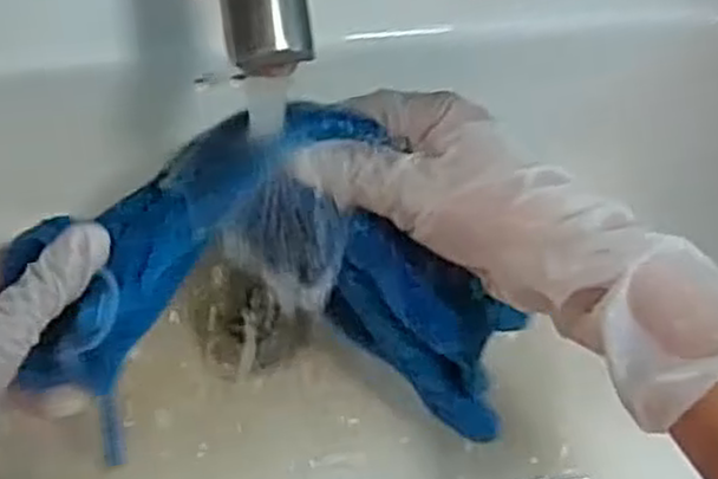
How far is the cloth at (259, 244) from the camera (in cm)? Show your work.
Edge pixels: (49, 326), (526, 326)
Actual size ≈ 20.4 cm
Size in pixels = 526 - 49 = 477 px
Focal length ≈ 890 px
Distance = focal length × actual size / size in pixels = 890 × 20.4 / 477 = 38.1 cm
